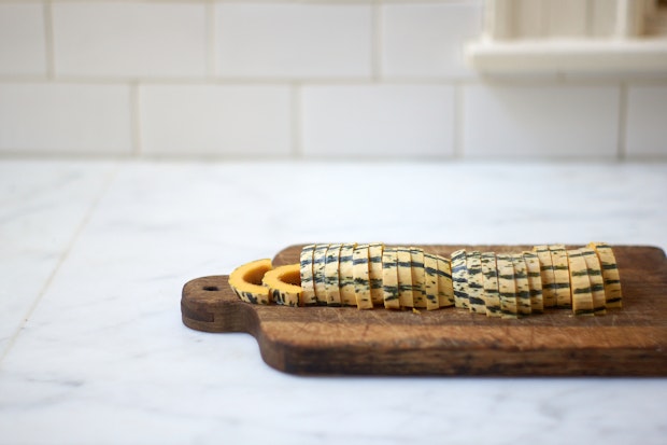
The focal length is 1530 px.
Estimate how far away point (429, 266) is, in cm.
103.3
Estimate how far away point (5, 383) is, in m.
0.963
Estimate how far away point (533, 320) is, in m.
1.006
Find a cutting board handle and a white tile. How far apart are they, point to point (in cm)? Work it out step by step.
Cutting board handle: at (215, 307), depth ~ 104.0 cm
White tile: at (540, 121), depth ~ 148.7 cm
Offset in the image plane ~ 32.3 cm
Depth offset = 148.7 - 104.0 = 44.7 cm
Total distance = sqrt(offset in the image plane**2 + depth offset**2) = sqrt(32.3**2 + 44.7**2) = 55.1 cm
